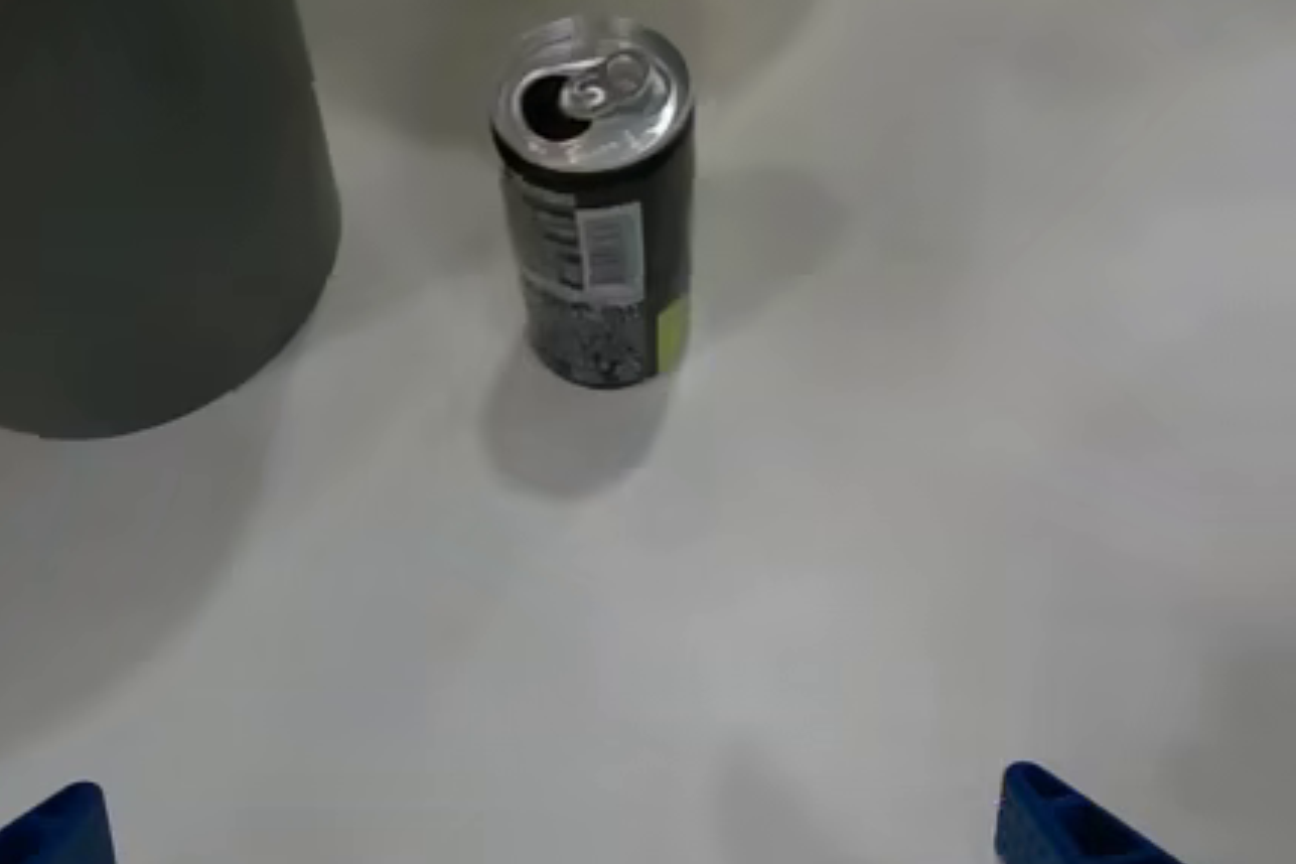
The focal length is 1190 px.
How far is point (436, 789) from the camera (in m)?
0.321
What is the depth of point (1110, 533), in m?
0.341
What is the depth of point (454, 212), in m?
0.416
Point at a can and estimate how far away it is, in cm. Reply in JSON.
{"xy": [599, 149], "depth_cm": 29.1}
